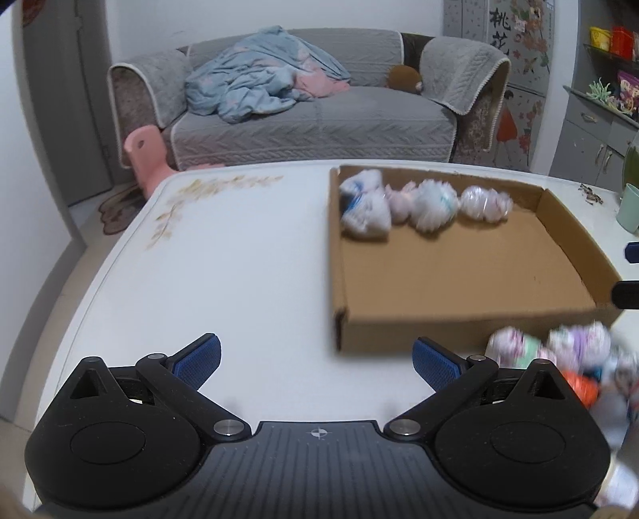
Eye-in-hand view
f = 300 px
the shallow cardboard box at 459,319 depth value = 195 mm
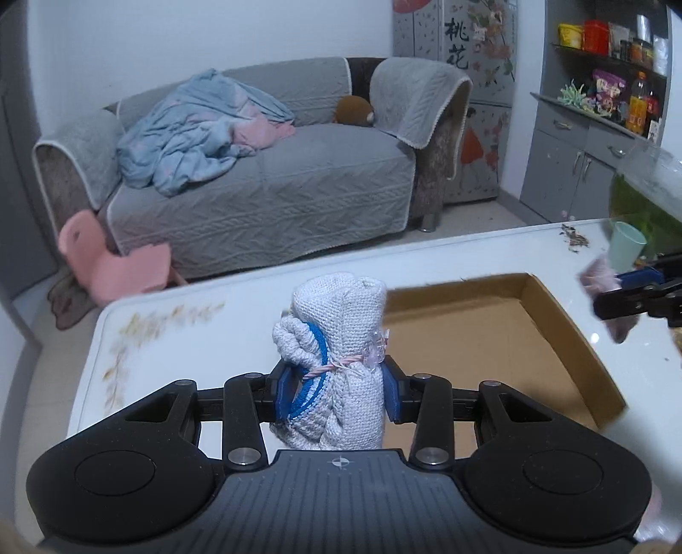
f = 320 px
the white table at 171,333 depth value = 389 mm
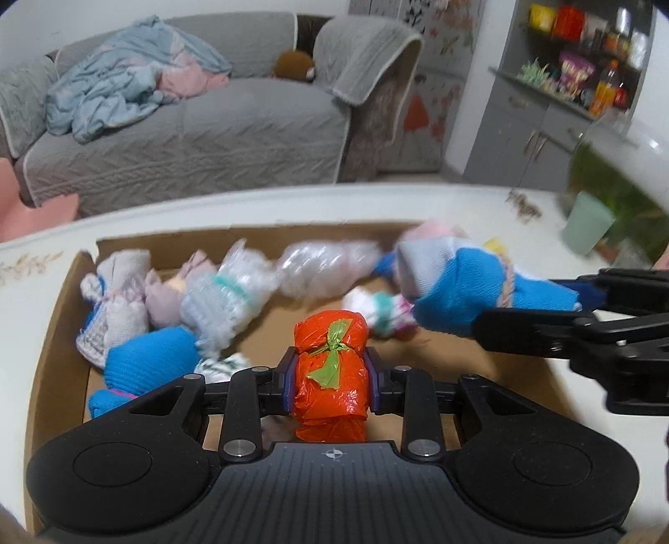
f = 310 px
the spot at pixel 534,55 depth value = 900 mm
